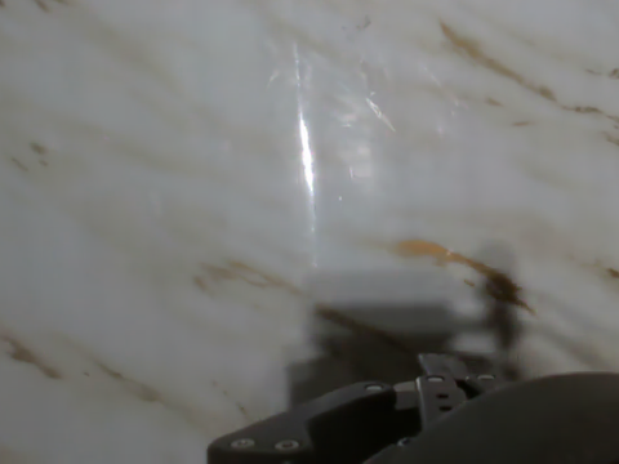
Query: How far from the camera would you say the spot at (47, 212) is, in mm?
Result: 417 mm
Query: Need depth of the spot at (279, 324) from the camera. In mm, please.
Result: 415 mm
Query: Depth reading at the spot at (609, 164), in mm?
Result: 407 mm
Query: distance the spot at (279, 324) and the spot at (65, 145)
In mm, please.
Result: 194 mm
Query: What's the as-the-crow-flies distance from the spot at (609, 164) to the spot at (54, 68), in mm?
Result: 394 mm
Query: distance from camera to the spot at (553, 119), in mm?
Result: 407 mm
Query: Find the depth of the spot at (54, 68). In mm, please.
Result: 414 mm
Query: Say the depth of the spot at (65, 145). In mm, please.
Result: 415 mm
